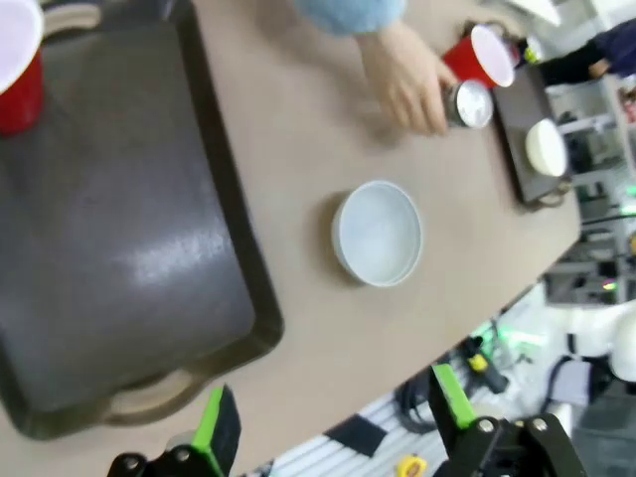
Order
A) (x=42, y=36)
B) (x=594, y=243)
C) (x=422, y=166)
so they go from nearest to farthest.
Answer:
(x=42, y=36)
(x=422, y=166)
(x=594, y=243)

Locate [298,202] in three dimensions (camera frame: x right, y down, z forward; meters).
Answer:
(-0.011, -0.045, 0.363)

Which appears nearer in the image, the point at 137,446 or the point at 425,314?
the point at 137,446

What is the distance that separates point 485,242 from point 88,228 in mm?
507

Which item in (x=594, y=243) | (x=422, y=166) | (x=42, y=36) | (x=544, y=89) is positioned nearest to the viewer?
(x=42, y=36)

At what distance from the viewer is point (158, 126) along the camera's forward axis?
0.298 metres

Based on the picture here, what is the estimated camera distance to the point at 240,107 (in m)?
0.336

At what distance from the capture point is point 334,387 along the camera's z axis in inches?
15.14

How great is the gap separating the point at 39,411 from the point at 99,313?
0.394 ft

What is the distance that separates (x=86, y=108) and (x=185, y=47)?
0.112 metres

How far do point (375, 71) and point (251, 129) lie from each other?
142 millimetres

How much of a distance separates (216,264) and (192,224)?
0.144 feet

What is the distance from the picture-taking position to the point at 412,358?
0.433 metres

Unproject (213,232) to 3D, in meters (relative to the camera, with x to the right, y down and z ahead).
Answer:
(-0.090, -0.013, 0.326)

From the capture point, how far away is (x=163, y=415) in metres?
0.278

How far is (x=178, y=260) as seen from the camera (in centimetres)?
31.1

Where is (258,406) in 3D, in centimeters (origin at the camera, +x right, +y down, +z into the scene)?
(-5.3, 16.8, 35.0)

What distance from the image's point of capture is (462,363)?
71.9 centimetres

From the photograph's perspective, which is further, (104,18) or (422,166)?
(422,166)

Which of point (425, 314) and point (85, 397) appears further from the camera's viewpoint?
point (425, 314)

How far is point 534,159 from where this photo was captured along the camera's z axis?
1.746 feet

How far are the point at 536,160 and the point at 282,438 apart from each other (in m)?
0.581

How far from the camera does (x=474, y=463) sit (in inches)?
2.83
